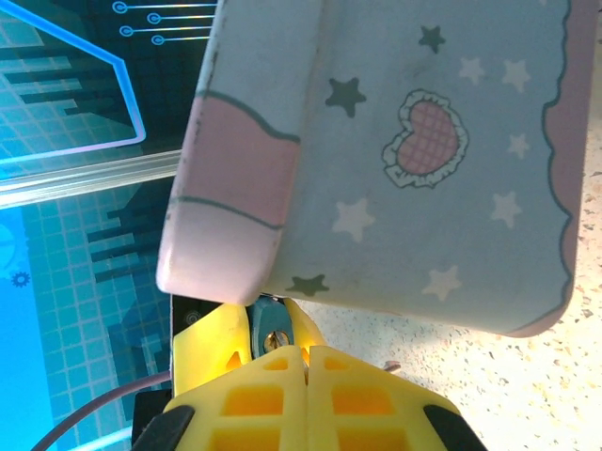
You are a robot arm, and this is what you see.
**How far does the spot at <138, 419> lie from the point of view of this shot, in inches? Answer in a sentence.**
In camera coordinates, the spot at <138, 419> has a depth of 6.4 in.

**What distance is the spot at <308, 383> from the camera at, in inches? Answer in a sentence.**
The spot at <308, 383> is at a depth of 2.8 in.

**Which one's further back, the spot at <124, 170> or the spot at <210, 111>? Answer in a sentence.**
In terms of distance to the camera, between the spot at <124, 170> and the spot at <210, 111> the larger belongs to the spot at <124, 170>.

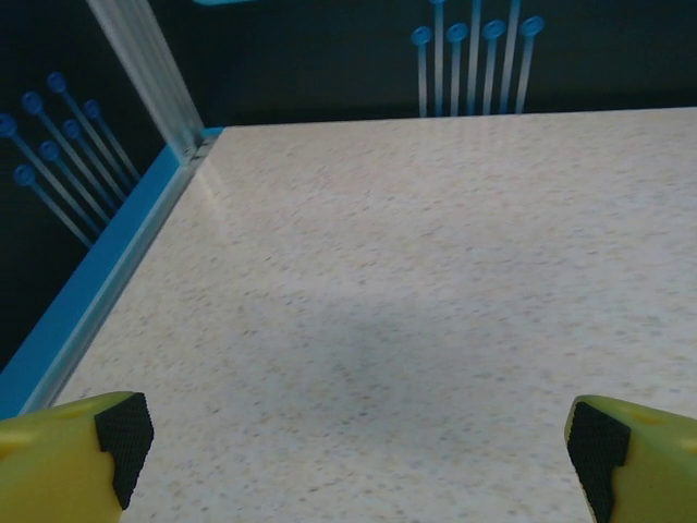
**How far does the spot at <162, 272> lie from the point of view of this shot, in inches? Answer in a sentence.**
In camera coordinates, the spot at <162, 272> has a depth of 15.6 in.

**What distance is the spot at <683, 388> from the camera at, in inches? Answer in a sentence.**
The spot at <683, 388> is at a depth of 10.2 in.

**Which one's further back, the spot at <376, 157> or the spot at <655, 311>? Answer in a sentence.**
In terms of distance to the camera, between the spot at <376, 157> and the spot at <655, 311> the larger belongs to the spot at <376, 157>.

